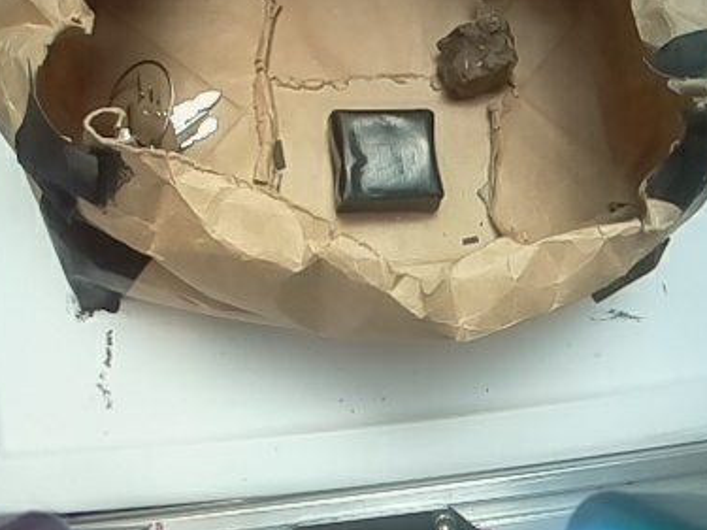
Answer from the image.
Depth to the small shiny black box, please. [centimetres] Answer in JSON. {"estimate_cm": 28.0}
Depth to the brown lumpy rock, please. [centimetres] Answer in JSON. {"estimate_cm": 27.2}
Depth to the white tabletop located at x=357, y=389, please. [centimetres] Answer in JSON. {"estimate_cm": 28.8}
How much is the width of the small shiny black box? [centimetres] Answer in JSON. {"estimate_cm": 4.7}
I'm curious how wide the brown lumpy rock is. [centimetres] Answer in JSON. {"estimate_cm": 3.5}
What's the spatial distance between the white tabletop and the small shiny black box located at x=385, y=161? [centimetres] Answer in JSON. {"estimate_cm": 10.4}
